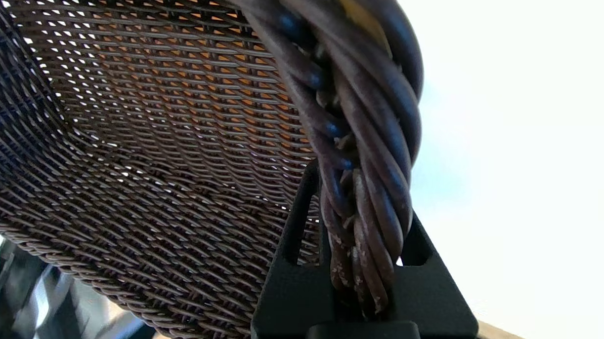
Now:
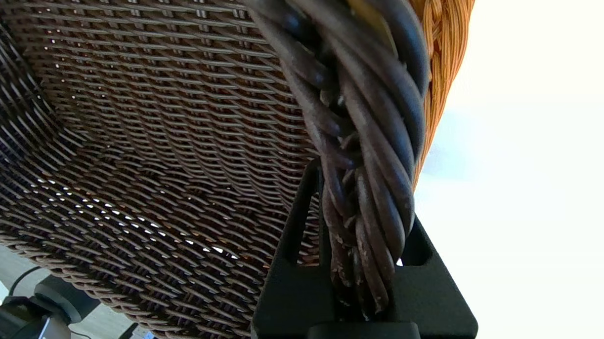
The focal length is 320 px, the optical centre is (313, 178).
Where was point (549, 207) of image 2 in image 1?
[457, 167]
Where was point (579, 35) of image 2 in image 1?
[460, 43]
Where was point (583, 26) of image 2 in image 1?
[462, 38]
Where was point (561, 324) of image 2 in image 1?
[476, 274]
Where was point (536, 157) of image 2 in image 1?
[444, 128]
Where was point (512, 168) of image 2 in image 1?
[429, 136]
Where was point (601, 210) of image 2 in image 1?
[490, 169]
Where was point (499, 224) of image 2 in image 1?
[425, 183]
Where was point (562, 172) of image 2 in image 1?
[462, 139]
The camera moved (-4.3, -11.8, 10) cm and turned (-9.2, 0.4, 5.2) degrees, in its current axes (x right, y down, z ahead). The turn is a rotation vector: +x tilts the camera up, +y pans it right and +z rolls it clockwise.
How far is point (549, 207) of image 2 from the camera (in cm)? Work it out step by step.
In image 1: (457, 167)
Lens distortion: small
Corrected for the turn = (457, 167) rotated by (9.2, -0.4, -5.2) degrees = (453, 102)
Parallax in y = 102 - 207 = -105 px
Pixels from centre = 102 - 178 = -76 px
Depth = (focal length × move down - pixels from centre × move ahead) / parallax = (320 × (-11.8) - (-76) × 10) / (-105) = (-3776 - (-760)) / (-105) = -3016 / (-105) = 28.7 cm
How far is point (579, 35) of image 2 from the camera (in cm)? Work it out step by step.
In image 1: (460, 43)
Lens distortion: small
Corrected for the turn = (460, 43) rotated by (9.2, -0.4, -5.2) degrees = (454, -36)
Parallax in x = 454 - 579 = -125 px
Pixels from centre = 454 - 313 = 141 px
Depth = (focal length × move right - pixels from centre × move ahead) / parallax = (320 × (-4.3) - 141 × 10) / (-125) = (-1376 - 1410) / (-125) = -2786 / (-125) = 22.3 cm
